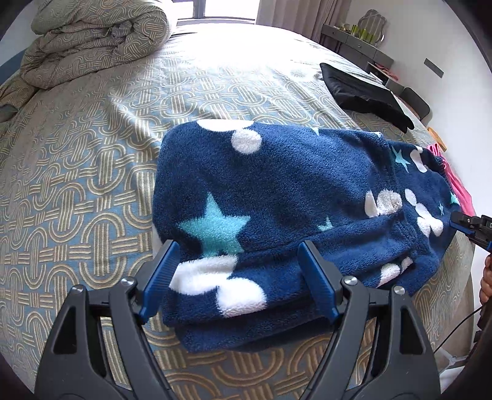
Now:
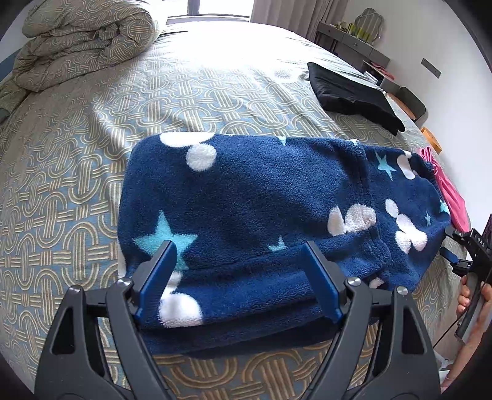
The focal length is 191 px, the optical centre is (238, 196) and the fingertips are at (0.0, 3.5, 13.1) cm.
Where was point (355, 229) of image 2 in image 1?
[386, 212]
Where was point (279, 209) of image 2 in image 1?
[324, 191]
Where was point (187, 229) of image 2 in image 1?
[238, 211]
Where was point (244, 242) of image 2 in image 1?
[296, 223]
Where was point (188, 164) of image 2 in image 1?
[234, 147]
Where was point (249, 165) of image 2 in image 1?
[293, 149]
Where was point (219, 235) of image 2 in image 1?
[271, 216]
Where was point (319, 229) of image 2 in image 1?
[358, 210]
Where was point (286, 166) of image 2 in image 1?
[324, 153]
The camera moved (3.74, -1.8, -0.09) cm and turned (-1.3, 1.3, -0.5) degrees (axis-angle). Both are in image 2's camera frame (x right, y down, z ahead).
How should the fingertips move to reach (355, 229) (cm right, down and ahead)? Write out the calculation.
In image 1: (386, 212)
Lens distortion: too large to triangulate
Estimated depth ≈ 16.2 cm
Right of the camera ≈ 11.6 cm
Down from the camera ≈ 3.3 cm
Offset = (right, down, depth) - fingertips = (11.6, 3.3, 16.2) - (0.0, 3.5, 13.1) = (11.6, -0.2, 3.1) cm
Would the fingertips close on that exact spot? no
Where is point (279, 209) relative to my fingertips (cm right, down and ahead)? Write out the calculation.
In image 1: (324, 191)
Lens distortion: too large to triangulate
Estimated depth ≈ 15.7 cm
Right of the camera = (x - centre x) × depth / focal length = (279 - 238) × 15.7 / 191 = 3.4 cm
Down from the camera = (y - centre y) × depth / focal length = (209 - 196) × 15.7 / 191 = 1.1 cm
Offset = (right, down, depth) - fingertips = (3.4, 1.1, 15.7) - (0.0, 3.5, 13.1) = (3.4, -2.4, 2.6) cm
Would the fingertips close on that exact spot? no
